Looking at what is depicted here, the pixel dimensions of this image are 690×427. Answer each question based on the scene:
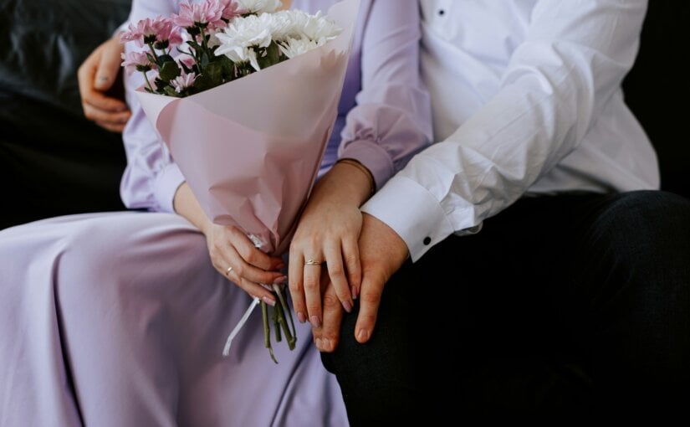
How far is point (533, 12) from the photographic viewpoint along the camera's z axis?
113 cm

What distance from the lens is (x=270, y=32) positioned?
28.2 inches

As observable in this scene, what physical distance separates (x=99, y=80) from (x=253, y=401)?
0.76 meters

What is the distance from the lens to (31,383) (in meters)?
0.86

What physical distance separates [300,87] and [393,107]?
356 mm

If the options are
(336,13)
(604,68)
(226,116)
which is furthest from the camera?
(604,68)

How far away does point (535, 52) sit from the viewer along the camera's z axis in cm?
106

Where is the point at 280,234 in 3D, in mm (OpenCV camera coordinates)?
(-84, 27, 914)

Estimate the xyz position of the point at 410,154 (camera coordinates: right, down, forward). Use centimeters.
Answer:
(10, -9, 109)

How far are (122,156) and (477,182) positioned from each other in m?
0.90

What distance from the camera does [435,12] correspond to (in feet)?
4.05

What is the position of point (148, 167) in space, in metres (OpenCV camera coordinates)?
(-0.35, -0.08, 1.24)

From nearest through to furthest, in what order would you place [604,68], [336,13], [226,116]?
[226,116], [336,13], [604,68]

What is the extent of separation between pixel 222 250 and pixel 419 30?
0.56 metres

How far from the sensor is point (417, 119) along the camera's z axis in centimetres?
113

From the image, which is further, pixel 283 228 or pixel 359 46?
pixel 359 46

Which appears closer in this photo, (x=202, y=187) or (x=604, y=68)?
(x=202, y=187)

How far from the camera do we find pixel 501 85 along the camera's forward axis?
43.2 inches

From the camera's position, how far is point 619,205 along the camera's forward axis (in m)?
0.95

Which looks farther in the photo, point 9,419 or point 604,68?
point 604,68

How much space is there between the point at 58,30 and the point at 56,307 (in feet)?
2.84

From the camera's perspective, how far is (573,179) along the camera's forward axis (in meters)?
1.19

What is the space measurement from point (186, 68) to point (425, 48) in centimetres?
60
